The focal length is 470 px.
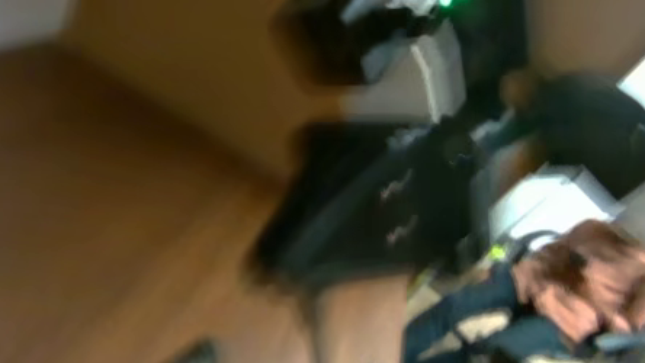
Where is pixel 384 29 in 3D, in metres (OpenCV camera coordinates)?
(0.026, -0.062, 0.192)

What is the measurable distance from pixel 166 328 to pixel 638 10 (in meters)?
0.794

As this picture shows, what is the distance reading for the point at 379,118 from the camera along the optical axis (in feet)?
0.691

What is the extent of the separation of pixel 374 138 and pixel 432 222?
0.045 metres

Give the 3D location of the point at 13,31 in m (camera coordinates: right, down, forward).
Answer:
(-0.486, -0.238, 0.793)

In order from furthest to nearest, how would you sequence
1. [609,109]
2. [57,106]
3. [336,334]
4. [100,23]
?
[100,23], [57,106], [336,334], [609,109]

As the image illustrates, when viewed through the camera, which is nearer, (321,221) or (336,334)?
(321,221)

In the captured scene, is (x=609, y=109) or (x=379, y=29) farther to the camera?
(x=609, y=109)

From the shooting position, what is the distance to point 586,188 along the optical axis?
0.243 meters

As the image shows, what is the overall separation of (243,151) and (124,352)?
489mm

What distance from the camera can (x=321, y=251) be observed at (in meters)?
0.183

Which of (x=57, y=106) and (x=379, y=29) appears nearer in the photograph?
(x=379, y=29)

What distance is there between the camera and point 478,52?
0.238 meters

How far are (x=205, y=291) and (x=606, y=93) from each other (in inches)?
21.99

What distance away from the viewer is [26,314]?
518 millimetres

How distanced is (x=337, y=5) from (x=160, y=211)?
621 mm

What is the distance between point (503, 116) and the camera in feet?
0.803

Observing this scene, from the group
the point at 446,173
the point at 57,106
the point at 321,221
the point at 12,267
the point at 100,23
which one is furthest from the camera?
the point at 100,23

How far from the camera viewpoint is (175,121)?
0.954m

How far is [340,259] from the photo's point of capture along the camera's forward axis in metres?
0.187

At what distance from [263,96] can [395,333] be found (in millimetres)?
484

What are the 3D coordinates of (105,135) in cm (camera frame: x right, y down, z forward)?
(-36.1, -7.6, 82.3)

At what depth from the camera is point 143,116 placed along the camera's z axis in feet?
3.019
